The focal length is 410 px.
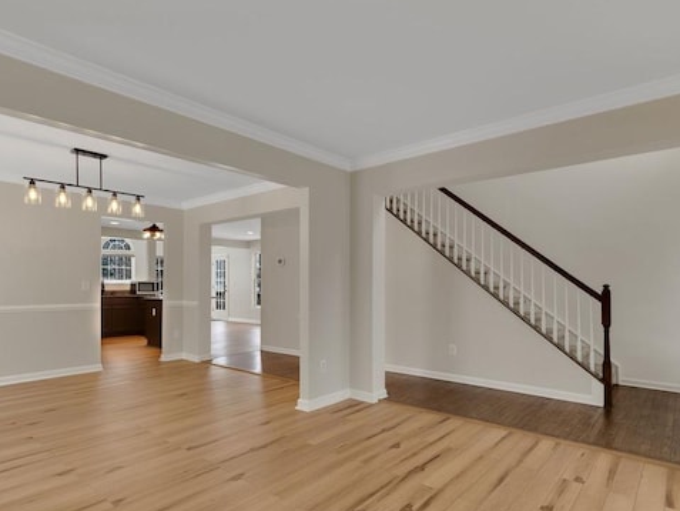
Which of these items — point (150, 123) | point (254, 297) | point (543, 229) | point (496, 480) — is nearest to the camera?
point (496, 480)

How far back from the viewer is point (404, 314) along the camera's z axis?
569 cm

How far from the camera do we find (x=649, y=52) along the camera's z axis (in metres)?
2.37

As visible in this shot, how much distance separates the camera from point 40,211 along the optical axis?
5752 millimetres

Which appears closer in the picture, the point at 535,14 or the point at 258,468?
the point at 535,14

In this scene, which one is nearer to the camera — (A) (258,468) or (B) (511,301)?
(A) (258,468)

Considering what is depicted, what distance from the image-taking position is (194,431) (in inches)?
140

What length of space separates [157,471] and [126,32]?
272cm

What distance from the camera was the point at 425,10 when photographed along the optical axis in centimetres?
208

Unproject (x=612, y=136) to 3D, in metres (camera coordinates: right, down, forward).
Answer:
(1.98, -0.86, 2.90)

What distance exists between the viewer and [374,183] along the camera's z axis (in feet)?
14.7

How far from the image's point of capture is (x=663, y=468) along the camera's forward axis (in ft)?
8.58

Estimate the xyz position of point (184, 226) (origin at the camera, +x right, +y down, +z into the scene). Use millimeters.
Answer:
(-2636, -487, 7211)

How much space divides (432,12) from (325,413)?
11.2 ft

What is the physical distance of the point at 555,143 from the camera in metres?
3.16

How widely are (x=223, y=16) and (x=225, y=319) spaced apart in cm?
1201

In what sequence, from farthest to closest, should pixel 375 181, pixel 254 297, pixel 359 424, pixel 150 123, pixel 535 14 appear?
1. pixel 254 297
2. pixel 375 181
3. pixel 359 424
4. pixel 150 123
5. pixel 535 14

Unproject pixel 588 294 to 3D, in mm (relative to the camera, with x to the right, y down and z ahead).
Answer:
(2784, 441, 4408)

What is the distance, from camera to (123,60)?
2.66 meters

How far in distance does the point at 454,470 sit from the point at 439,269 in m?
2.99

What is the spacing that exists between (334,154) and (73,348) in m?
4.58

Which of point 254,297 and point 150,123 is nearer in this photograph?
point 150,123

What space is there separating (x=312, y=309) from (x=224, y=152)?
1.73m
